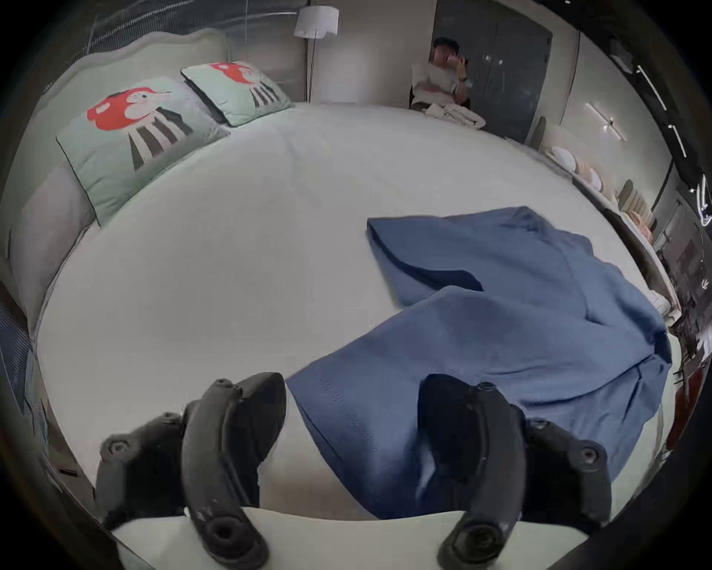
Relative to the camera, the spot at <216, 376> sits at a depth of 3.8 inches.
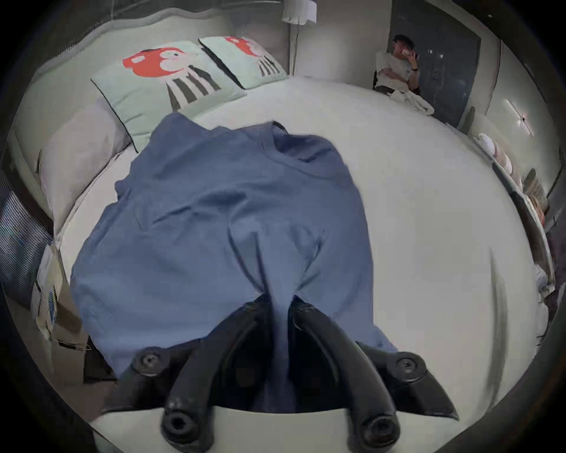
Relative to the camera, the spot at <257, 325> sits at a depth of 2.9 inches.
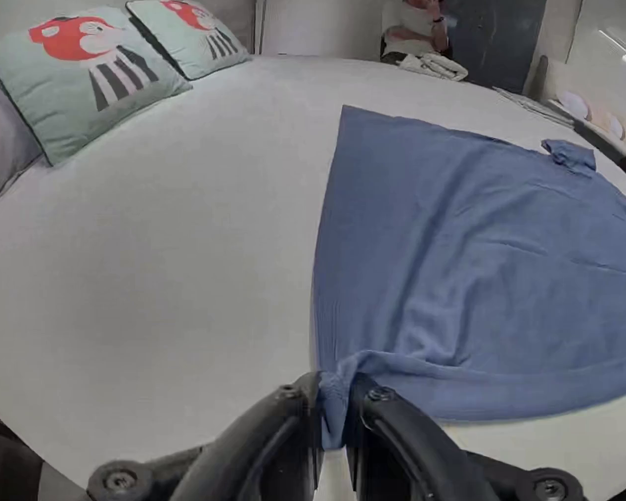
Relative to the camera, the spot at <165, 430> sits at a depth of 4.7 inches.
